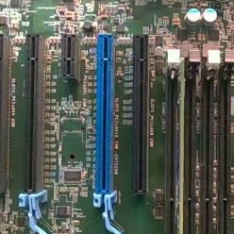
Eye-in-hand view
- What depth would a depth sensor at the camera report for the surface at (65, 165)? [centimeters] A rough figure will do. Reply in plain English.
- From where the picture was taken, the surface at (65, 165) is about 22 cm away.
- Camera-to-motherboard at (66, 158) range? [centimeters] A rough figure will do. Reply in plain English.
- The z-distance from the camera to the motherboard at (66, 158) is 22 cm.
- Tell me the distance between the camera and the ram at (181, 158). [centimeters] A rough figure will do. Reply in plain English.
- The depth of the ram at (181, 158) is 21 cm.
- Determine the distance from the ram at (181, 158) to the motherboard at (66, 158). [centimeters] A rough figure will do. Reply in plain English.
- The ram at (181, 158) and the motherboard at (66, 158) sit about 7 cm from each other.
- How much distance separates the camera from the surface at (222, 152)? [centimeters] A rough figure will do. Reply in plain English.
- Judging by eye, the surface at (222, 152) is 21 cm from the camera.
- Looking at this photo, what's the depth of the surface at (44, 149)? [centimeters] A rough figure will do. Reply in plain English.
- From where the picture was taken, the surface at (44, 149) is about 22 cm away.
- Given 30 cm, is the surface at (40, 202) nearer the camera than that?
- yes
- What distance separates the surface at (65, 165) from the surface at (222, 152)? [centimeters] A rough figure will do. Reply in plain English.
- The surface at (222, 152) lies at a distance from the surface at (65, 165) of about 9 cm.
